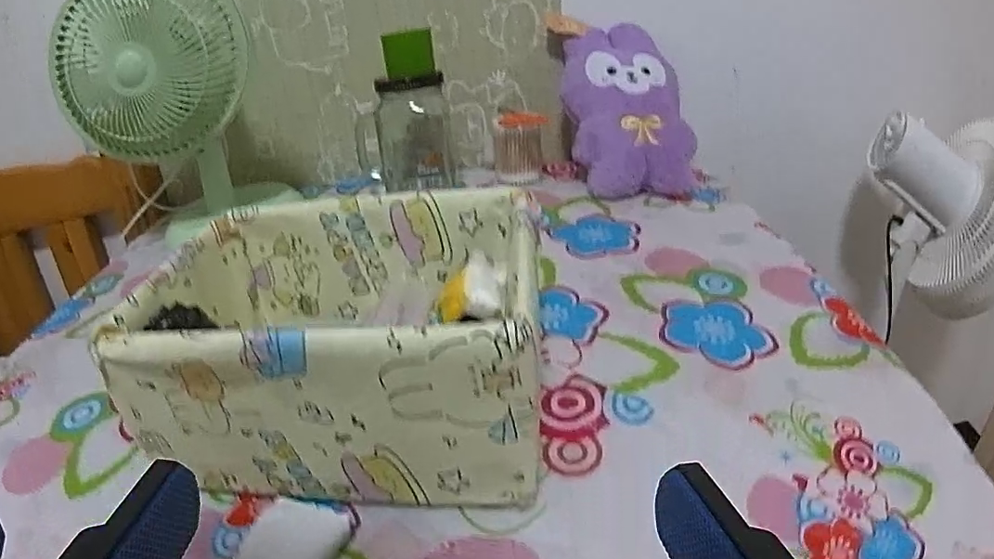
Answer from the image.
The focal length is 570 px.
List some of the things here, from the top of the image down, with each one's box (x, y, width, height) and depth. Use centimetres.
1. purple plush toy: [561, 23, 136, 176], 53.9 cm
2. glass jar: [355, 72, 102, 120], 54.6 cm

